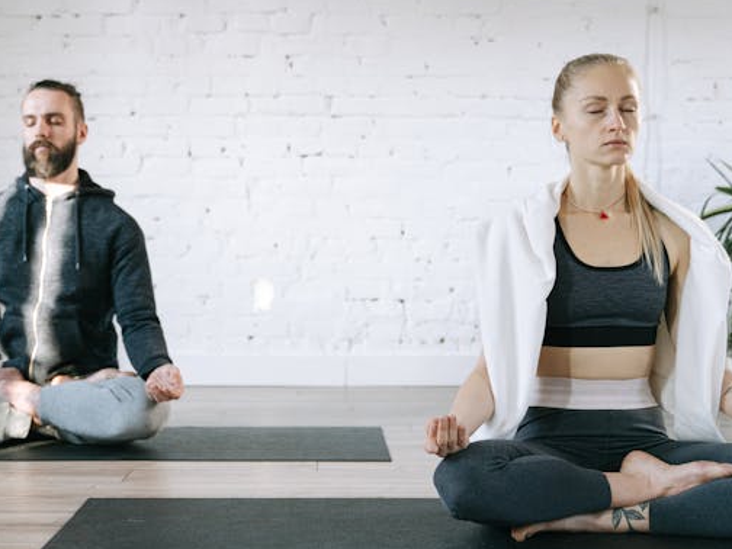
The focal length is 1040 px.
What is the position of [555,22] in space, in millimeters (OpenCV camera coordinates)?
(871, -1159, 4861)

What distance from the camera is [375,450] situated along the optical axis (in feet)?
9.63

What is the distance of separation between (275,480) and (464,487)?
79 centimetres

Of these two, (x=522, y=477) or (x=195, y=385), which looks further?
(x=195, y=385)

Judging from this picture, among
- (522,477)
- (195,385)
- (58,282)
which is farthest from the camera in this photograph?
(195,385)

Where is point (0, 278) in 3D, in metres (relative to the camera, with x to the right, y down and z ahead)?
(-1.08, 0.01, 3.04)

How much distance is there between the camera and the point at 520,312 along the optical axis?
199 centimetres

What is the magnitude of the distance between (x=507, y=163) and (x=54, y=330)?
8.23ft

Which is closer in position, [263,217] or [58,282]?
[58,282]

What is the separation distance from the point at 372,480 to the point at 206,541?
715 millimetres

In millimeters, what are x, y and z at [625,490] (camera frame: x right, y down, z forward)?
(475, 396, 1919)

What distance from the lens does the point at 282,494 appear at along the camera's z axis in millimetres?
2331

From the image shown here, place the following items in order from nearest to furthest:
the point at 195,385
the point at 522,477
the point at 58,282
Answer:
the point at 522,477 → the point at 58,282 → the point at 195,385

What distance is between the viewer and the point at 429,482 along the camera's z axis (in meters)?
2.48

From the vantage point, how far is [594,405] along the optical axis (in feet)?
6.69

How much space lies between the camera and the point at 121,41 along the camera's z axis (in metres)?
4.74

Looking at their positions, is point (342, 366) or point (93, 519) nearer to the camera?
point (93, 519)

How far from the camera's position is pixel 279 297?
4.82 metres

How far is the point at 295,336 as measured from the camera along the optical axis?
484 cm

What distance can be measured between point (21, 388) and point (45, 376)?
9cm

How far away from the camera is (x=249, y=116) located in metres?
4.79

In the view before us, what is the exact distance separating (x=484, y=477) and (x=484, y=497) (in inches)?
1.5

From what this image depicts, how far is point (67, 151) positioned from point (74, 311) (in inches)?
18.8
